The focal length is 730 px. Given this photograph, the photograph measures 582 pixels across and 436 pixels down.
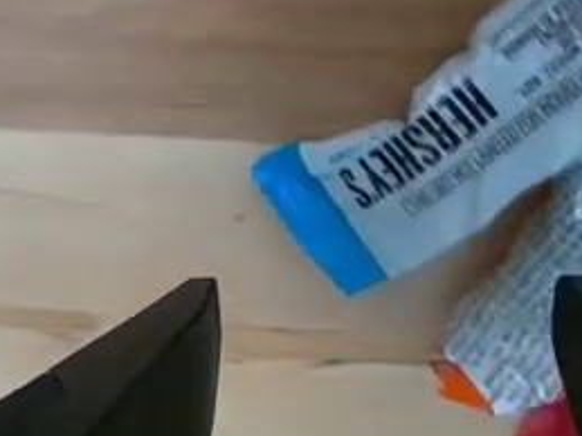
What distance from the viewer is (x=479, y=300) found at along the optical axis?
14.3 centimetres

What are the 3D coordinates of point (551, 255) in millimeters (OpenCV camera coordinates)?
(46, 7, 127)

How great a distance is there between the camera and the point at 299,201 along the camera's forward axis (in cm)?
13.8

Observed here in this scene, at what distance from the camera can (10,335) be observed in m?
0.17

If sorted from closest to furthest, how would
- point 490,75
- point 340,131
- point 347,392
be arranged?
point 490,75, point 340,131, point 347,392

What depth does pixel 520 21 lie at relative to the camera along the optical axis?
0.11m

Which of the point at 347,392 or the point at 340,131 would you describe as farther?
the point at 347,392

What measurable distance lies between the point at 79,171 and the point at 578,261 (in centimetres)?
9.8

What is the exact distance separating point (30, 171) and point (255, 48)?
5.5 centimetres

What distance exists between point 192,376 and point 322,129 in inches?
2.55

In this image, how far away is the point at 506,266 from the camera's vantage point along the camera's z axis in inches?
5.43

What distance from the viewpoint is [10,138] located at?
0.490 feet

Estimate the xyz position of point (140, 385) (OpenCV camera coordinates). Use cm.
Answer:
(-1.5, 1.6, 7.3)

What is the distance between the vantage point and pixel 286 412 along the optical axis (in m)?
0.18

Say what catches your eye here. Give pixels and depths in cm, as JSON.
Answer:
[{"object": "blue-and-white candy bar", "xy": [517, 70], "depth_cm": 11.3}]

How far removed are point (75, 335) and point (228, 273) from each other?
4.2 cm

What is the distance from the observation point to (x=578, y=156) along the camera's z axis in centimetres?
11.7

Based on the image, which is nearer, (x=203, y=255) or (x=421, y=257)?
(x=421, y=257)
